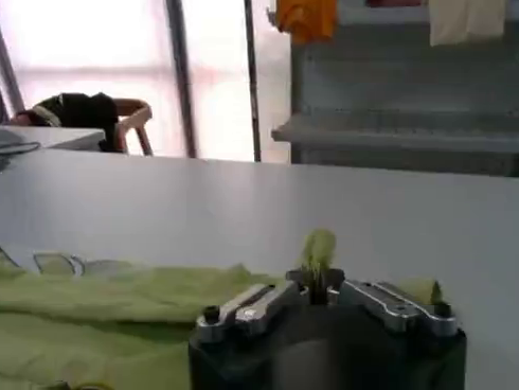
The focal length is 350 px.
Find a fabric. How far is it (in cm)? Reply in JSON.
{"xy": [466, 20], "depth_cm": 95.0}
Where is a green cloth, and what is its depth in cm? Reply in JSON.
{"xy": [92, 328], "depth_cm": 26.6}
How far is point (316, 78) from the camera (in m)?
1.46
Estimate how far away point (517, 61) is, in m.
1.26
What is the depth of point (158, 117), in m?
2.01
